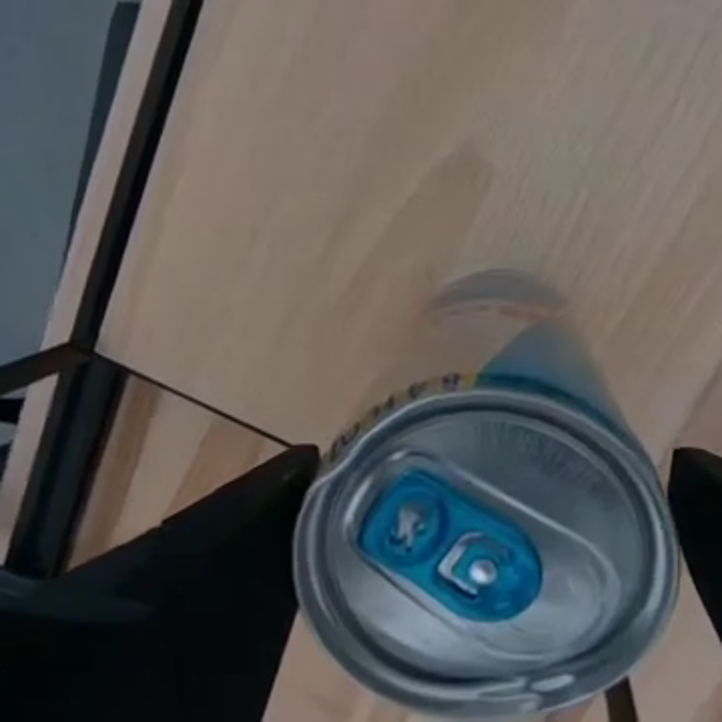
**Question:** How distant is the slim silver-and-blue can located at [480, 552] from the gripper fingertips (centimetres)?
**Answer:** Measured at the fingertips, my distance to the slim silver-and-blue can located at [480, 552] is 2.2 cm.

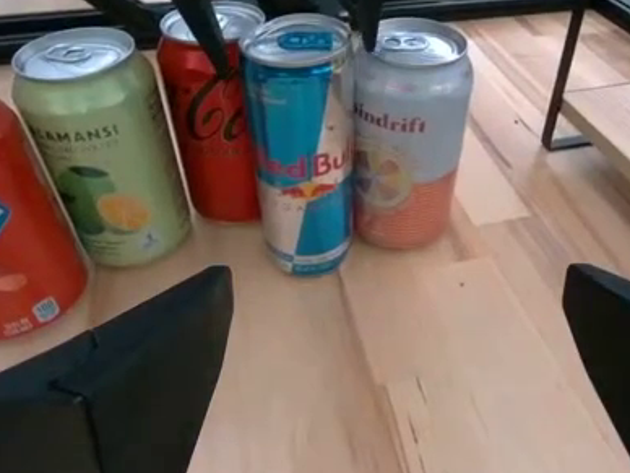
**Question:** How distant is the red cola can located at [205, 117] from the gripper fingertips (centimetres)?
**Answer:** Measured at the fingertips, my distance to the red cola can located at [205, 117] is 20.1 cm.

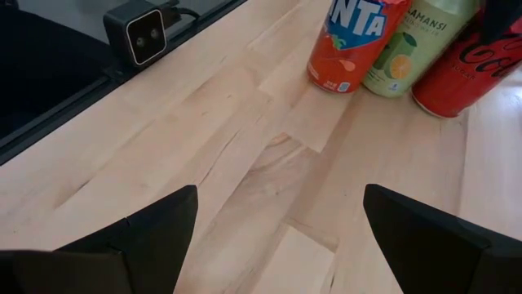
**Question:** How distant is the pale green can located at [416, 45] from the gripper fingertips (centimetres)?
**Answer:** Measured at the fingertips, my distance to the pale green can located at [416, 45] is 23.4 cm.

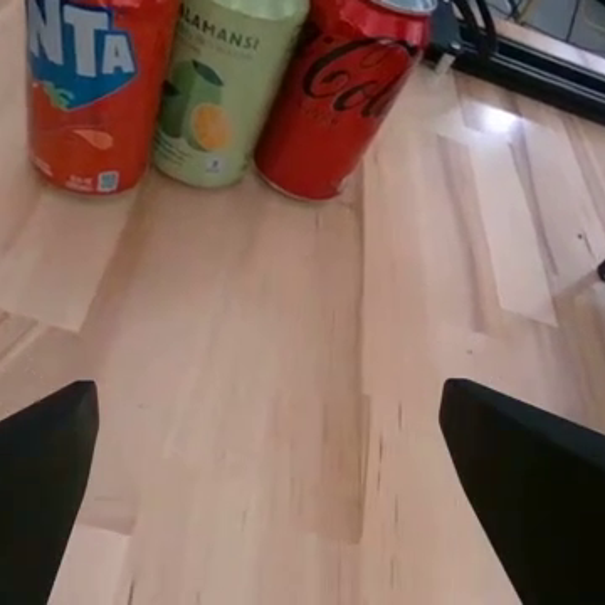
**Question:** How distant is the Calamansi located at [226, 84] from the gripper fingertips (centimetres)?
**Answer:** Measured at the fingertips, my distance to the Calamansi located at [226, 84] is 20.5 cm.

